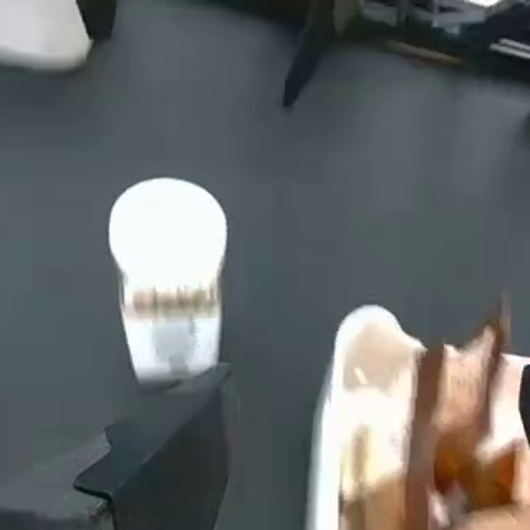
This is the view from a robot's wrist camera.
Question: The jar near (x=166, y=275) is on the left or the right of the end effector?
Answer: Left.

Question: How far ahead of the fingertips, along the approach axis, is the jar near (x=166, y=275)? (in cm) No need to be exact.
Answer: Approx. 10 centimetres.

